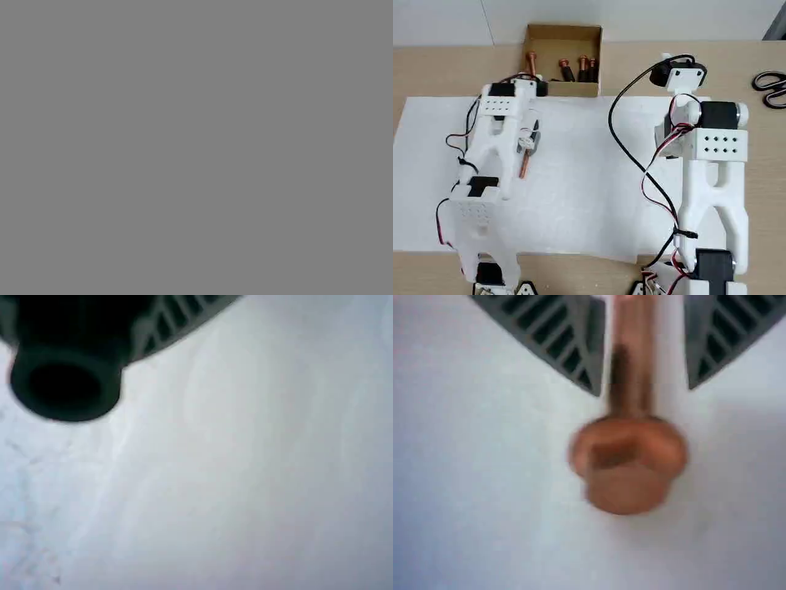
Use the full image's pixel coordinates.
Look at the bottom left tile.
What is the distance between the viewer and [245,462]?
0.253 m

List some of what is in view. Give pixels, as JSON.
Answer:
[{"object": "black cylindrical sleeve", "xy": [64, 388]}]

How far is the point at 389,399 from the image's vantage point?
23.9cm

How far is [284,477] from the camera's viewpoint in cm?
25.5

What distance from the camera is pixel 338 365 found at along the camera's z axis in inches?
9.23
